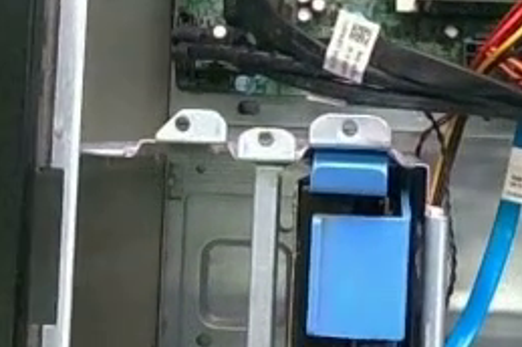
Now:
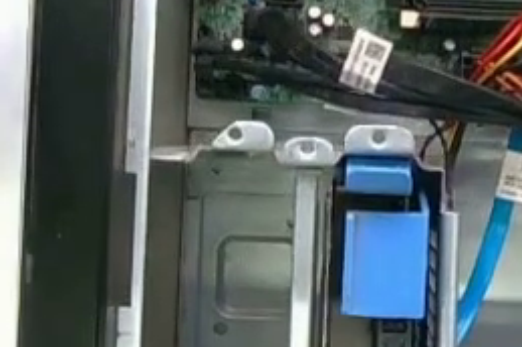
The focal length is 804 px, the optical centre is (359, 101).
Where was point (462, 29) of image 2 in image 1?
[465, 13]
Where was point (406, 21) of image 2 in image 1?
[402, 4]
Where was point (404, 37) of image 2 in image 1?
[402, 23]
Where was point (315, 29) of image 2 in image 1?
[304, 14]
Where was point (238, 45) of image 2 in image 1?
[220, 32]
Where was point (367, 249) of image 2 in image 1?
[337, 257]
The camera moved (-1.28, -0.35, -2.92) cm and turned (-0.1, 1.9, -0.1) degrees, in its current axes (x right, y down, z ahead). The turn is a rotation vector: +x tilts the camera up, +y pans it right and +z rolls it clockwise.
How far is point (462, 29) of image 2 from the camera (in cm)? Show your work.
Same point in image 1: (465, 13)
Lens distortion: small
Corrected for the turn = (465, 13) rotated by (0.1, -1.9, 0.1) degrees = (438, 12)
Shift in x = 438 - 462 = -24 px
Pixels from centre = 438 - 359 = 79 px
Depth = (focal length × move right - pixels from centre × move ahead) / shift = (804 × (-1.28) - 79 × (-2.92)) / (-24) = (-1029.12 - (-230.68)) / (-24) = -798.44 / (-24) = 33.3 cm
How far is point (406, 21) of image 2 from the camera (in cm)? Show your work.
Same point in image 1: (402, 4)
Lens distortion: small
Corrected for the turn = (402, 4) rotated by (0.1, -1.9, 0.1) degrees = (375, 3)
Shift in x = 375 - 406 = -31 px
Pixels from centre = 375 - 359 = 16 px
Depth = (focal length × move right - pixels from centre × move ahead) / shift = (804 × (-1.28) - 16 × (-2.92)) / (-31) = (-1029.12 - (-46.72)) / (-31) = -982.4 / (-31) = 31.7 cm
